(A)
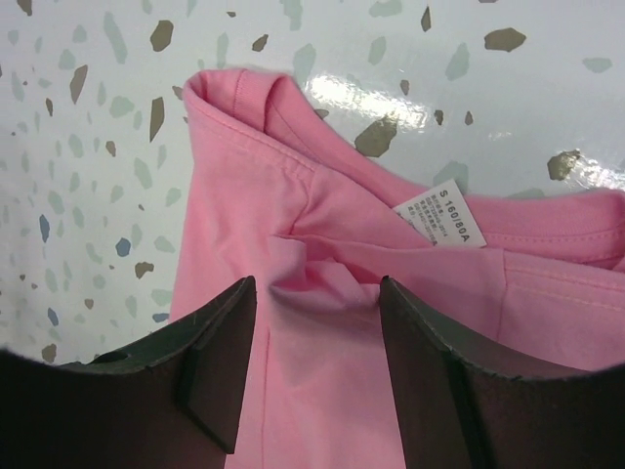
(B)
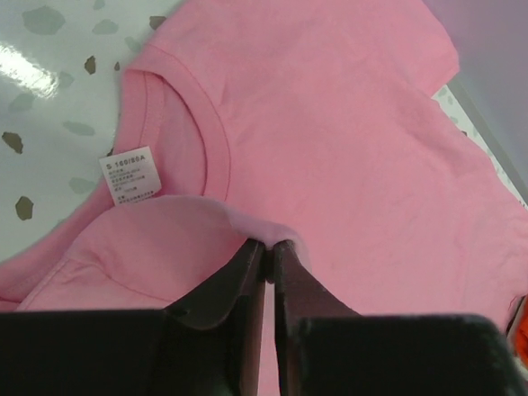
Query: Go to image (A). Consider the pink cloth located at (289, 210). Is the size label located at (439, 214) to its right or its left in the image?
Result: right
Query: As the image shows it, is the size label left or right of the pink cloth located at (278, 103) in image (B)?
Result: left
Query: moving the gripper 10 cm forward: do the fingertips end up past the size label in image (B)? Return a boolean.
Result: true
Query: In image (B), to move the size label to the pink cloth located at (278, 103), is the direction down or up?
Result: up
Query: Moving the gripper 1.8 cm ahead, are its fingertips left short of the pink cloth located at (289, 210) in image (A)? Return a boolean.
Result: true
